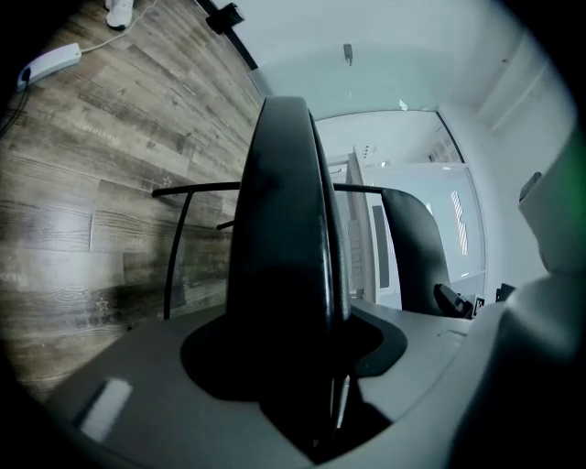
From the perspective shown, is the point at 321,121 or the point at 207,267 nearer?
the point at 207,267

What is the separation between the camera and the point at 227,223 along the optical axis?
64.3cm

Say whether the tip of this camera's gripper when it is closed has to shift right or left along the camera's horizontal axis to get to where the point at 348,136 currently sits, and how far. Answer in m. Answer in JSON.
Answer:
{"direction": "right", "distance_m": 1.032}

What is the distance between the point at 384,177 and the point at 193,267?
170.9cm

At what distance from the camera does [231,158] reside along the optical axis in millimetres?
752

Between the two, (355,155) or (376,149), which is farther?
(376,149)

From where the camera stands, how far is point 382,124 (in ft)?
5.728

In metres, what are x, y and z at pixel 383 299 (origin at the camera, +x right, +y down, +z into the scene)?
(0.906, 0.682, 1.144)

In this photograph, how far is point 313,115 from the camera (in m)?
1.500

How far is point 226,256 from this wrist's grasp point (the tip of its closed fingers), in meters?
0.654

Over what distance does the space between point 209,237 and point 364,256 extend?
2.697 feet

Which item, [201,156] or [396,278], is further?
[396,278]

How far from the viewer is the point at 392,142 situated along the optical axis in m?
2.156

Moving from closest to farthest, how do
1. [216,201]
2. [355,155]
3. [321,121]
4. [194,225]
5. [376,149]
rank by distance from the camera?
1. [194,225]
2. [216,201]
3. [355,155]
4. [321,121]
5. [376,149]

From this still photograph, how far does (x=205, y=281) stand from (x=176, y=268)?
146mm

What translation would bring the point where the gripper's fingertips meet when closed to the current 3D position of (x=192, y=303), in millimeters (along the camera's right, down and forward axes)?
(-396, 231, 329)

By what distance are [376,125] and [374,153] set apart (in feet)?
2.742

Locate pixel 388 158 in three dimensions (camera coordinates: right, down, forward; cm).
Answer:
(229.3, -173.7, 265.9)

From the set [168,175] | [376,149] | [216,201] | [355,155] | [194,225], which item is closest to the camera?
[168,175]

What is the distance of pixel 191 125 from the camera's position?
0.467 m

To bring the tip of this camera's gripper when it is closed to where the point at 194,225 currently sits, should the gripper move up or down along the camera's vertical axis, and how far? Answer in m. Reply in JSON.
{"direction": "up", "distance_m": 0.076}

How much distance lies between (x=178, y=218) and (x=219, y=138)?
521 mm

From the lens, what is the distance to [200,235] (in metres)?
0.529

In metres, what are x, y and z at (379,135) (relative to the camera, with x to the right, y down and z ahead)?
(1.636, -1.796, 2.018)

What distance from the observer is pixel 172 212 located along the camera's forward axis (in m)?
0.415

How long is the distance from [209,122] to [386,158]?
3632 mm

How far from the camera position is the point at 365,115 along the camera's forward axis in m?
1.643
